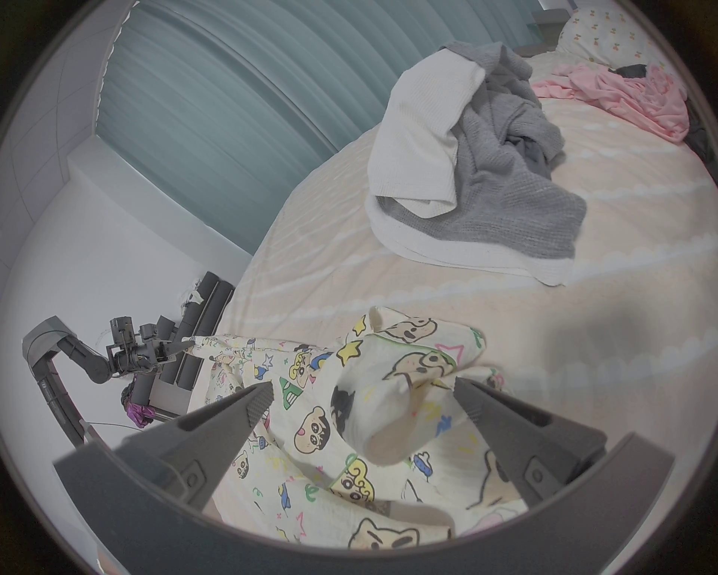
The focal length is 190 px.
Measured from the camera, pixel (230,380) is 0.31 metres away.
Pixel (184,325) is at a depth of 1.45 metres.
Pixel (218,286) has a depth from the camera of 1.81 metres.
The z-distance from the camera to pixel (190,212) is 1.59 metres.
